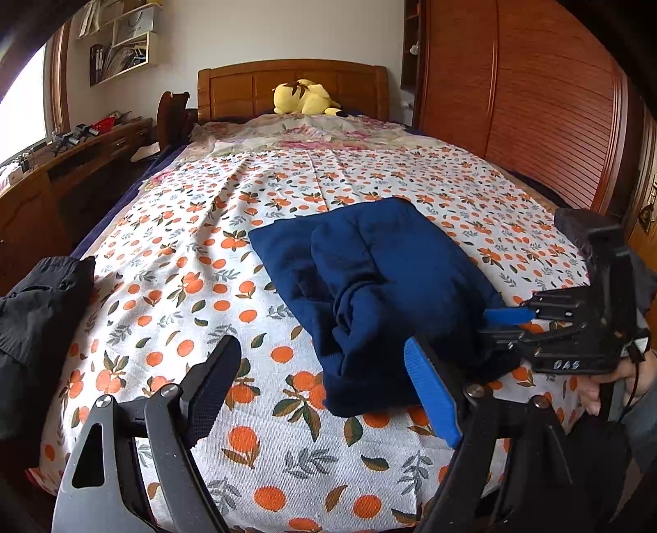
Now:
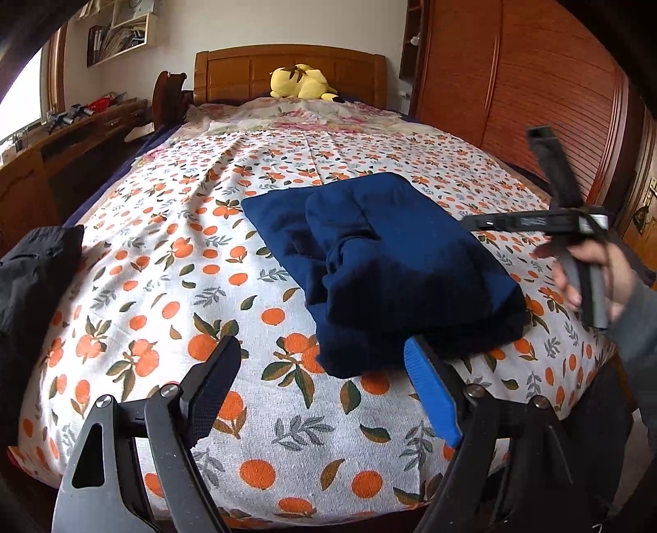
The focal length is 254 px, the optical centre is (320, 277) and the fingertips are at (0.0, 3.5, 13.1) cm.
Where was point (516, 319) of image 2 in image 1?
[514, 351]
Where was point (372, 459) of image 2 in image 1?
[372, 485]
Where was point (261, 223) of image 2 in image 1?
[268, 258]
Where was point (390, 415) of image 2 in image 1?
[389, 446]
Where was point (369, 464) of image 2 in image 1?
[369, 489]
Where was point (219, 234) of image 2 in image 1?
[228, 267]
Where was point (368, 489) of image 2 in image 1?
[368, 510]
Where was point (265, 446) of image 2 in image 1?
[277, 475]
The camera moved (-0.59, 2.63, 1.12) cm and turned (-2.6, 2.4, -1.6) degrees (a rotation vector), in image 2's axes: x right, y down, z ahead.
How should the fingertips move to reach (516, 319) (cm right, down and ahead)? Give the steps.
In image 1: (514, 351)
Lens distortion: too large to triangulate
Depth: about 19.2 cm
Right of the camera: about 19.3 cm
Down from the camera: about 4.2 cm
Offset = (right, down, depth) - fingertips = (19.3, 4.2, 19.2) - (0.0, 3.5, 13.1) = (19.3, 0.7, 6.1) cm
Between the fingers? no
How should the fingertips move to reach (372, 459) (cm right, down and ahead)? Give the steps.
In image 1: (372, 485)
Lens distortion: too large to triangulate
Depth: about 12.6 cm
Right of the camera: about 3.2 cm
Down from the camera: about 11.4 cm
Offset = (right, down, depth) - fingertips = (3.2, 11.4, 12.6) - (0.0, 3.5, 13.1) = (3.2, 7.9, -0.5) cm
Between the fingers? no
